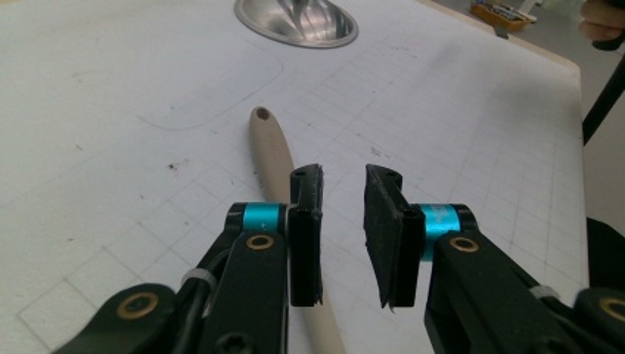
Along the camera's viewing axis, the spot at (70, 278) is 148 mm out.
Between the spot at (74, 55) and the spot at (406, 334), the one more in the foreground is the spot at (406, 334).
The range from the camera to the spot at (513, 89) is 374 mm.
Comparing the spot at (42, 242) and the spot at (271, 155), the smaller distance from the camera belongs to the spot at (42, 242).
From the lens, the spot at (232, 295) is about 56 mm away.
